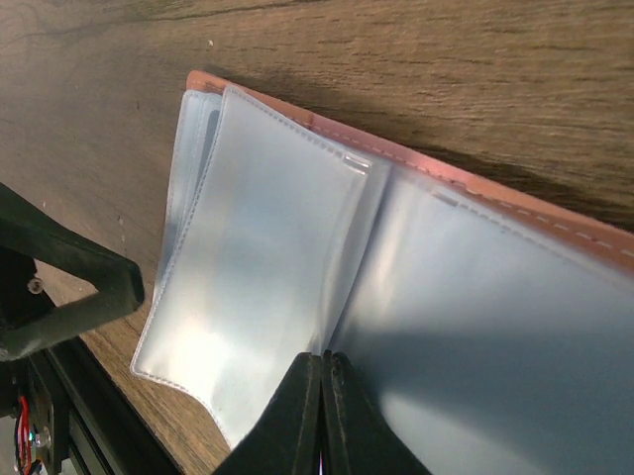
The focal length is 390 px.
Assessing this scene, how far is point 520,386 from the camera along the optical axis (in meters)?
0.064

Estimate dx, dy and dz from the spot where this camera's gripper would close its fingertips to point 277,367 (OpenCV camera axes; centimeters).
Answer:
(-1.1, 0.0, 0.7)

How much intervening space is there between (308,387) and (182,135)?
96 mm

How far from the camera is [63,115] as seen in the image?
0.236 meters

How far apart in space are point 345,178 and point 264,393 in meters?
0.064

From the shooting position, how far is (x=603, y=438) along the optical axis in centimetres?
5.7

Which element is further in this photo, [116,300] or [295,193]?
[116,300]

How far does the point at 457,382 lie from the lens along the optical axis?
0.235 feet

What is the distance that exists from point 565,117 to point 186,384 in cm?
13.0

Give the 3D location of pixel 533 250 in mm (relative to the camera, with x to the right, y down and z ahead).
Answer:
(35, 2, 62)

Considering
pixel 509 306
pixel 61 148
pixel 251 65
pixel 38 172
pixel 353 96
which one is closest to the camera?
pixel 509 306

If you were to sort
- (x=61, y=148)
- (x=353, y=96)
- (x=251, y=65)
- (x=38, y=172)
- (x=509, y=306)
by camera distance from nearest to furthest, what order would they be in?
(x=509, y=306) < (x=353, y=96) < (x=251, y=65) < (x=61, y=148) < (x=38, y=172)

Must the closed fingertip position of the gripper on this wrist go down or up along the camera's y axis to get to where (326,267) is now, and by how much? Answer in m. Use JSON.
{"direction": "up", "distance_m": 0.028}

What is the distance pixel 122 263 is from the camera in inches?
4.66

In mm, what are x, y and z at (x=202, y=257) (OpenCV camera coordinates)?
(-36, 6, 122)

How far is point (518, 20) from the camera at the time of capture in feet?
0.219

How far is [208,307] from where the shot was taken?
0.122 m

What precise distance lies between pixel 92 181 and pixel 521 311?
218 mm

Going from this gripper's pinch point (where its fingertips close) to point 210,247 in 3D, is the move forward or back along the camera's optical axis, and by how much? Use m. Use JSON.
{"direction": "forward", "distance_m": 0.024}

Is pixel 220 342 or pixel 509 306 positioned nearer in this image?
pixel 509 306

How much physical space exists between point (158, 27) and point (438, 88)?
0.125 m

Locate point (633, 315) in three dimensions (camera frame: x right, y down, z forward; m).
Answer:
(0.045, 0.011, 0.054)

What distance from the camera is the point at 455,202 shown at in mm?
70

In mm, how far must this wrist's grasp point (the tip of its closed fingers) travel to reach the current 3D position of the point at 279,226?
39

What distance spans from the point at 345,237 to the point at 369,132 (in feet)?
0.084

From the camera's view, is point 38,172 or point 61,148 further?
point 38,172

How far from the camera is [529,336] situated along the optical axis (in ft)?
0.206
